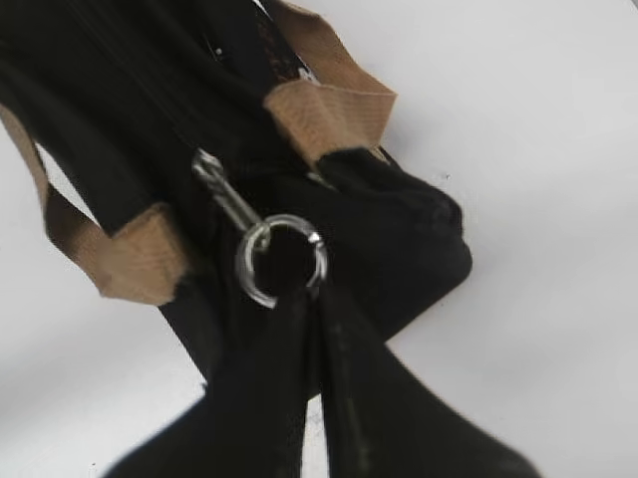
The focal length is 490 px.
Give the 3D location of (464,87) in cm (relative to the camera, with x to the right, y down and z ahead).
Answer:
(9.6, -9.0, 33.1)

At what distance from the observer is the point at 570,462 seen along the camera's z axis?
280 millimetres

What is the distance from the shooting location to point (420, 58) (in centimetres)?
34.0

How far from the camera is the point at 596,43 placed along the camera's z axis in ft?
1.06

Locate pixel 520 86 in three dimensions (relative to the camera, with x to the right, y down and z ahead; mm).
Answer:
(132, -89, 325)

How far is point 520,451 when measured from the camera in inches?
11.22

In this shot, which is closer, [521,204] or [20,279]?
[521,204]

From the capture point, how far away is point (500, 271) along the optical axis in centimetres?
30.5

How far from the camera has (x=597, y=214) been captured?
303 millimetres

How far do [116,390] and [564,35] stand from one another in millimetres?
380

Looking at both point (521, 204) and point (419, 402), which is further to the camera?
point (521, 204)

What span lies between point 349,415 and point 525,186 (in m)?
0.28

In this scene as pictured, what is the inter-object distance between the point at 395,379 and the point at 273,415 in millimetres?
21

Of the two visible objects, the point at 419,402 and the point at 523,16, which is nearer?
the point at 419,402

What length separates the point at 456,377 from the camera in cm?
29.8

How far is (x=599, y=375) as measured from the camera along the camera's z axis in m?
0.29

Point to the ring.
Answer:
(281, 261)

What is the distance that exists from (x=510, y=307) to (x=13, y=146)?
0.38 m
